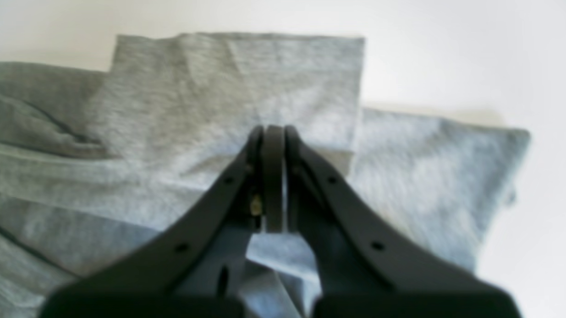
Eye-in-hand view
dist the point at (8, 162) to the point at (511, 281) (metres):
0.342
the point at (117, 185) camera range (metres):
0.163
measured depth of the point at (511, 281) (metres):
0.159
